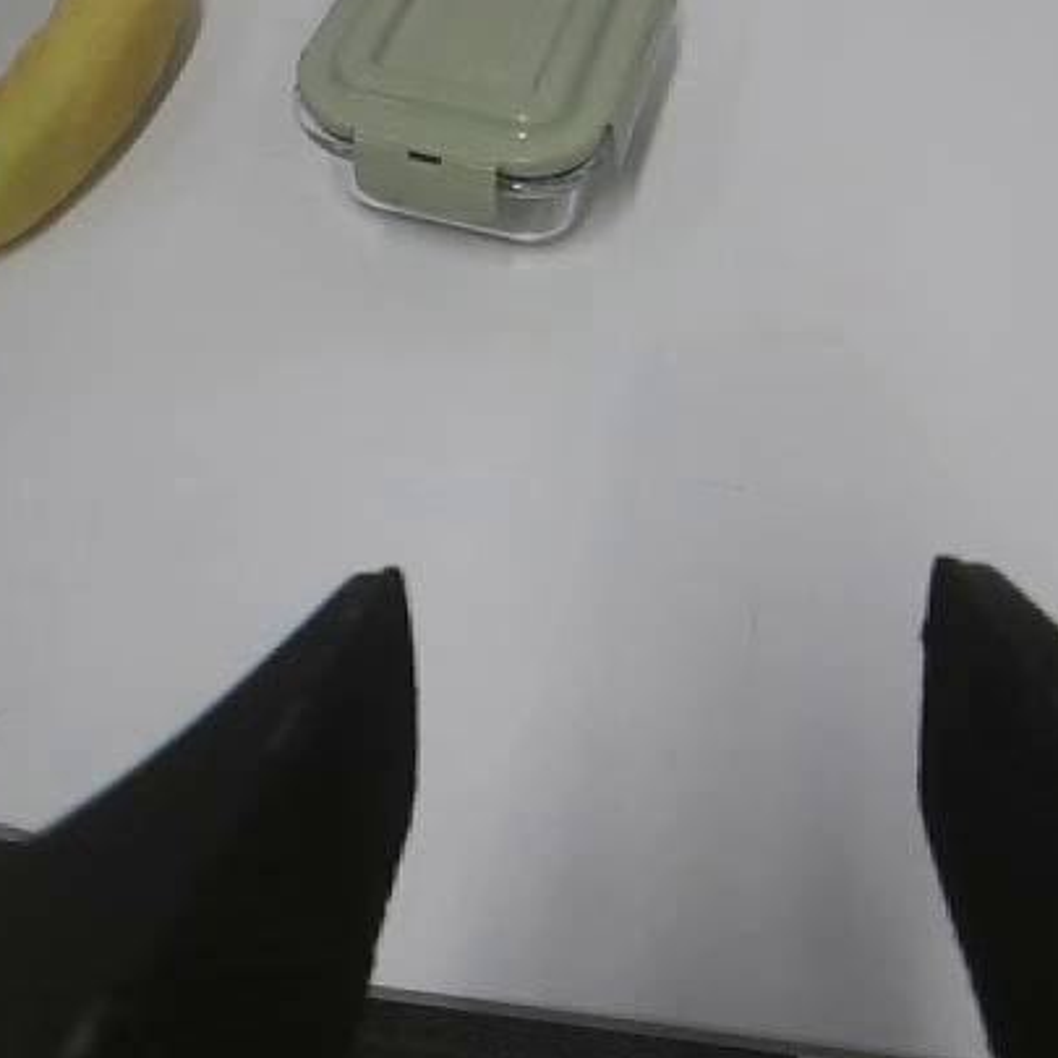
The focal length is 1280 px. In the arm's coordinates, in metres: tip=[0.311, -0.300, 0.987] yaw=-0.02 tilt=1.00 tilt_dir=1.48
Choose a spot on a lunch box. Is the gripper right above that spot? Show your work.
Lunch box: pixel (489, 45)
Spot straight below the gripper: (555, 1003)
Gap right in the image ≈ -0.034 m
Gap up in the image ≈ 0.279 m
Image right, in the arm's axes = (cos(yaw), sin(yaw)) = (cos(-0.02), sin(-0.02)) = (1.000, -0.020)
Image up, in the arm's axes = (-sin(yaw), cos(yaw)) = (0.020, 1.000)
Move = gap right × image right + gap up × image up = -0.034 × (1.000, -0.020) + 0.279 × (0.020, 1.000) = (-0.028, 0.280) m
Goal = tip + move = (0.311, -0.300) + (-0.028, 0.280) = (0.283, -0.020) m
Length of the move = √((-0.028)² + 0.280²) = 0.281 m
Lined up (within 0.02 m)? 0.281 ≥ 0.02, so no
